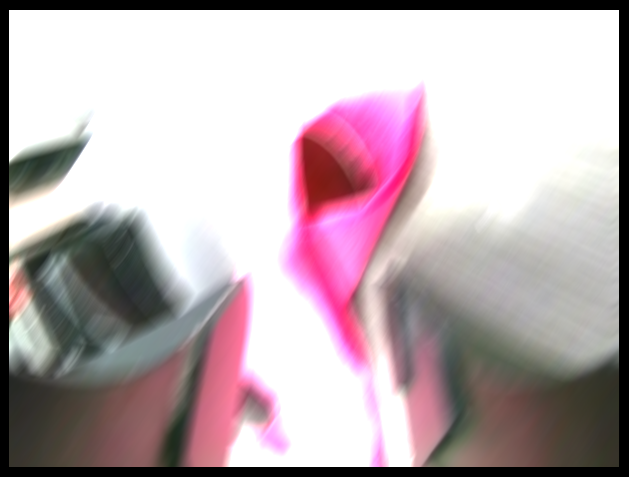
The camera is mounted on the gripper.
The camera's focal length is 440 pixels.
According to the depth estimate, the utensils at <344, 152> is 0.138 m from the camera.
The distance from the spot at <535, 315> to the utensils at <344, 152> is 0.073 m.
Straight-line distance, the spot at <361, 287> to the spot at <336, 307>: 0.015 m.
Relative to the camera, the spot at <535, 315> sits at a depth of 0.118 m.
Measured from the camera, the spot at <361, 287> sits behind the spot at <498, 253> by 0.042 m.
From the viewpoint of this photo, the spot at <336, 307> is 0.155 m away.
